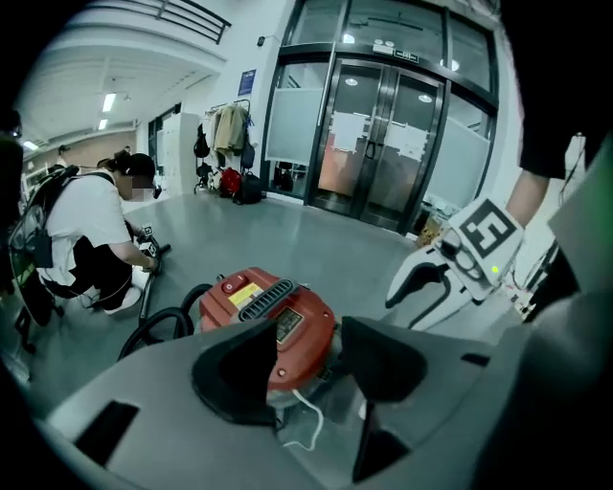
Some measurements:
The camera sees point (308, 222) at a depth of 1.850 m.
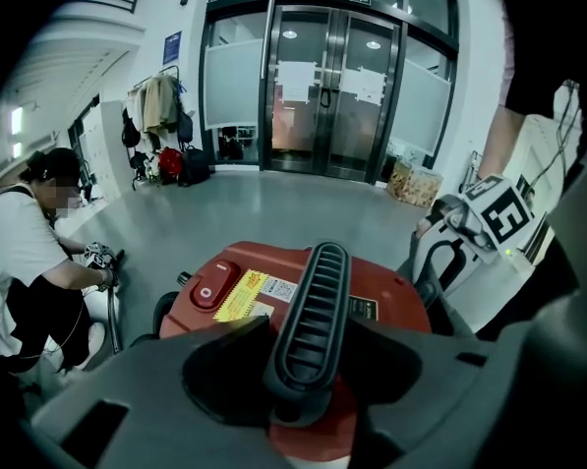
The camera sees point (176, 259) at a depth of 0.731 m.
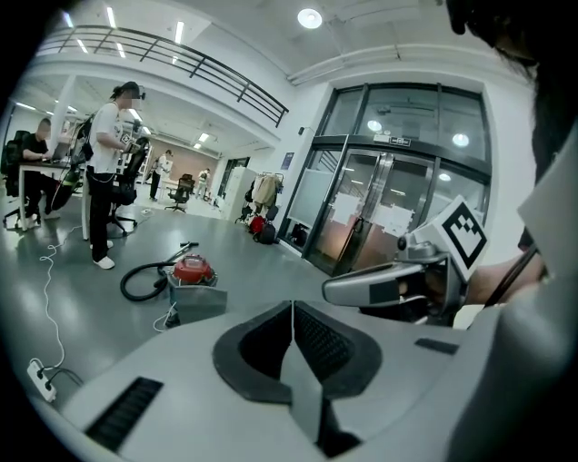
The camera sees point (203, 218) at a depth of 3.187 m.
